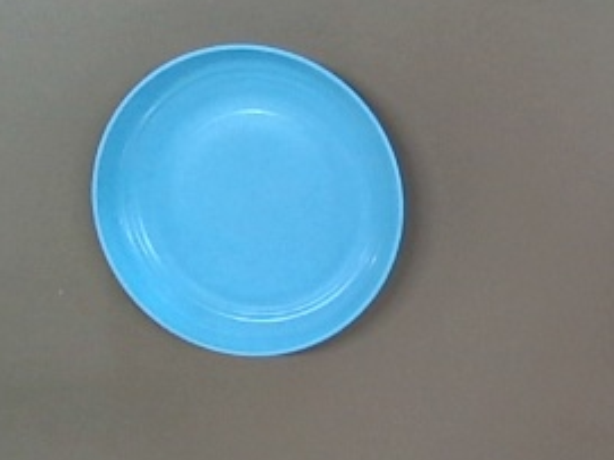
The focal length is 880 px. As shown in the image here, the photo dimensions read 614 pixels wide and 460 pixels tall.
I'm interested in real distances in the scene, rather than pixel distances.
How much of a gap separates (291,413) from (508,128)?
247 millimetres

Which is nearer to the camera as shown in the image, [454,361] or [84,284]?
[454,361]

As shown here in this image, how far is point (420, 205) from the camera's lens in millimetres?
579

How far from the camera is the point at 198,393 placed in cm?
62.9

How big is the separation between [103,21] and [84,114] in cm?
6.1

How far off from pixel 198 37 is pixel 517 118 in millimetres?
212

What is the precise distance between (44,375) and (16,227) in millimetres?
105

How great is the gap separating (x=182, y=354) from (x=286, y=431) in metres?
0.090

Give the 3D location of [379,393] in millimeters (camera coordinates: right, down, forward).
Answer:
(51, 113, 604)

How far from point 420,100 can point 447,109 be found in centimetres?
1.8

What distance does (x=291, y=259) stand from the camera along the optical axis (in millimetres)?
595

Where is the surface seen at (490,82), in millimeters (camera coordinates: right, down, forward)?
(118, -95, 558)

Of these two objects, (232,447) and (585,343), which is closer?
(585,343)

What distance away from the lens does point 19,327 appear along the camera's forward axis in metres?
0.645

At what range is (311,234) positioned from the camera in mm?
590

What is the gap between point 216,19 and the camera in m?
0.585

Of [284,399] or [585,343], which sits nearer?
[585,343]

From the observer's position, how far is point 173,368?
0.629 metres

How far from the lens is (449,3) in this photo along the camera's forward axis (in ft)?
1.823

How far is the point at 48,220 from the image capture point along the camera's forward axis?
2.061ft

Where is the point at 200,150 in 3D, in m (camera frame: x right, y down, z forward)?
(-0.067, -0.051, 0.595)
